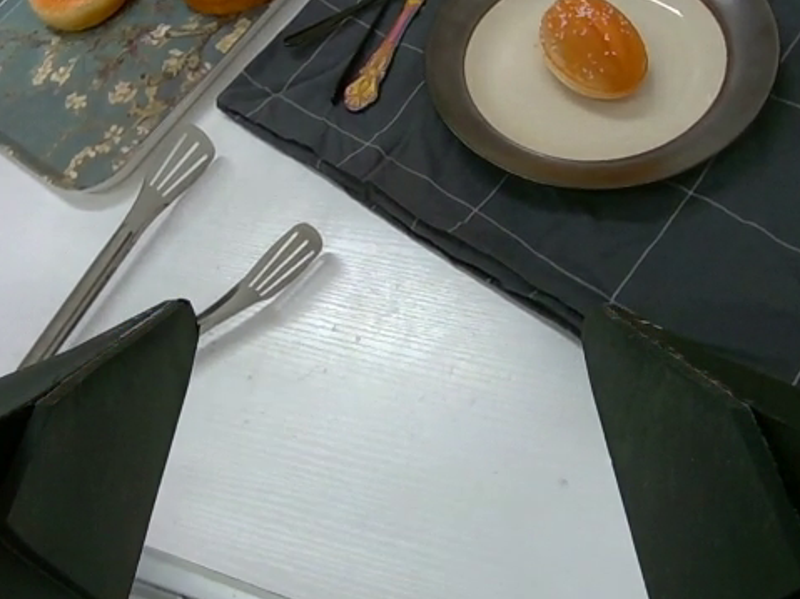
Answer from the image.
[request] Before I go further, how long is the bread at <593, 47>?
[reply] 7.6 cm
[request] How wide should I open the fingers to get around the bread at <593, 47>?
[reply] 5.3 cm
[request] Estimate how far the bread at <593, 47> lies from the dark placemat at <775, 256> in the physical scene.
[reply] 15.8 cm
